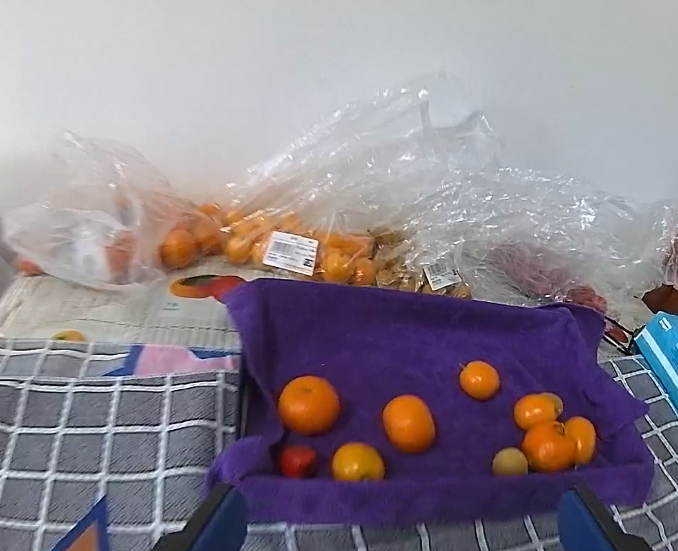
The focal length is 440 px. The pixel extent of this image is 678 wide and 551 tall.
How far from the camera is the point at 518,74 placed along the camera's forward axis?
46.7 centimetres

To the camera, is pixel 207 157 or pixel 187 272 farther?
pixel 207 157

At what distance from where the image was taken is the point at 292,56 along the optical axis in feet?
1.457

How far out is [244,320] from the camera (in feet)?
1.106

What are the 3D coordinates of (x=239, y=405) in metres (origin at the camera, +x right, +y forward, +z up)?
(-0.069, 0.283, -0.085)

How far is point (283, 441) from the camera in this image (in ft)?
0.917

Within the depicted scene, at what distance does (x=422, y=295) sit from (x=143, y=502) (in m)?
0.298

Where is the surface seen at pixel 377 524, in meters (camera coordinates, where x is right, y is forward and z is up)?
(0.020, 0.235, -0.149)

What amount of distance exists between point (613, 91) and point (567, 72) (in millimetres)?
80

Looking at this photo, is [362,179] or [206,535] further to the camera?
[362,179]

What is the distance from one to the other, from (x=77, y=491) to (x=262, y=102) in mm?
414

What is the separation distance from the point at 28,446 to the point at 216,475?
15.4 cm

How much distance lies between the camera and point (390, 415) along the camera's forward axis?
0.931 ft

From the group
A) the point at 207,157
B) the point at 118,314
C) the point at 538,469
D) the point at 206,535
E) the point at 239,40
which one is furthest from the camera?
the point at 207,157

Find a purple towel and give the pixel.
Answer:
(411,332)

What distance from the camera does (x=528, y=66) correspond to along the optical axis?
0.461 meters

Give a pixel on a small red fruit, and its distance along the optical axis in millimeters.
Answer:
(297, 461), 249 millimeters

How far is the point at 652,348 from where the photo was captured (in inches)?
16.51

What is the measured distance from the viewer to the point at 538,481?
0.244 meters
